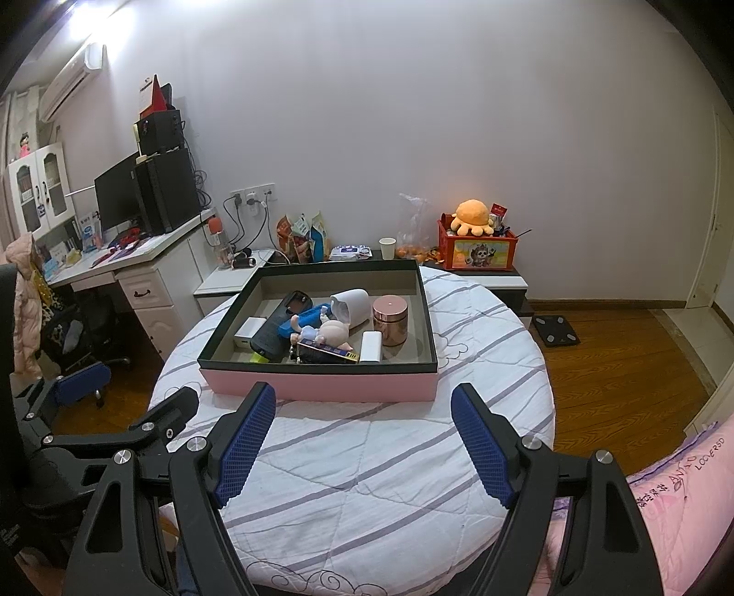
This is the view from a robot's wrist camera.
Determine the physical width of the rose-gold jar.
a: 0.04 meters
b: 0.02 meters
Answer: a
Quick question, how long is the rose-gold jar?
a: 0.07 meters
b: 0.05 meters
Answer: a
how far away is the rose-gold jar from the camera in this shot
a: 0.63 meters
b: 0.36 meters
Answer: b
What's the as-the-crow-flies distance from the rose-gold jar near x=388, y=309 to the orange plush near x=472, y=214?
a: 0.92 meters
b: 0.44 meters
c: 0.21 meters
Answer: a
